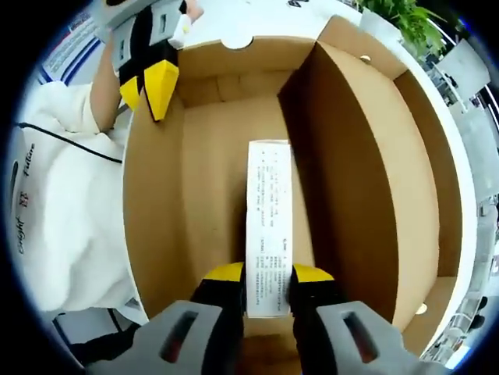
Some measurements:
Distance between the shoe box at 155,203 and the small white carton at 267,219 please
3.4 in
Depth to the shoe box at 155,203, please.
4.2 in
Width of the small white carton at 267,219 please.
1.1 in
